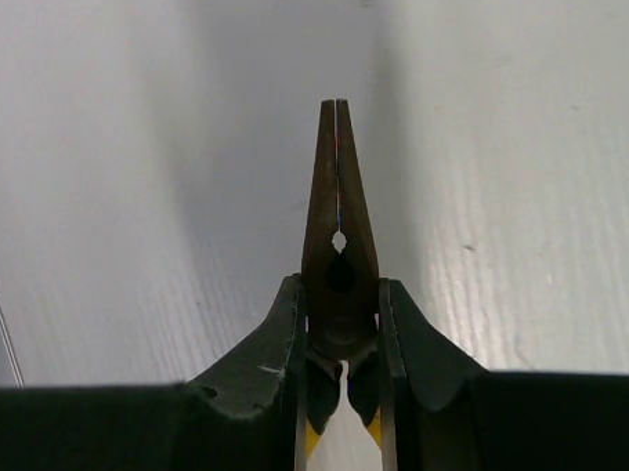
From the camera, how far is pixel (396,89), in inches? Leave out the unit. 6.6
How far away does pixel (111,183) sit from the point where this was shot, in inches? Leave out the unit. 7.2
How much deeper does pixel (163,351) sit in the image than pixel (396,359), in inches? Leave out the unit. 3.8
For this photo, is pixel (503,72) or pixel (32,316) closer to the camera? pixel (503,72)
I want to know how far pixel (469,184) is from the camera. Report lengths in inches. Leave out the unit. 6.7
